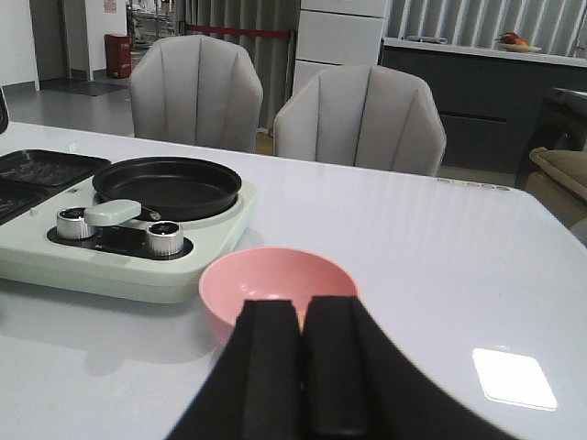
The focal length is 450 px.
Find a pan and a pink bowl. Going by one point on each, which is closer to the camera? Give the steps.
Pan: pixel (176, 188), depth ≈ 56.1 cm
Pink bowl: pixel (296, 275), depth ≈ 42.6 cm
Depths: 42.6 < 56.1
Closer to the camera: pink bowl
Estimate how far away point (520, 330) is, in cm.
45.0
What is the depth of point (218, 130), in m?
1.785
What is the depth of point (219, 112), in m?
1.763
